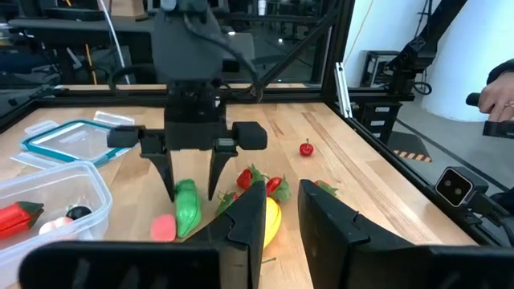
[INFO] in-plane offset from the gripper's centerline to the red pepper at (20, 215): 0.275 m left / 0.113 m down.
[INFO] end effector tip to the tupperware at (65, 185) distance: 0.340 m.
[INFO] forward TCP travel left to the red pepper at (20, 215): 0.144 m.
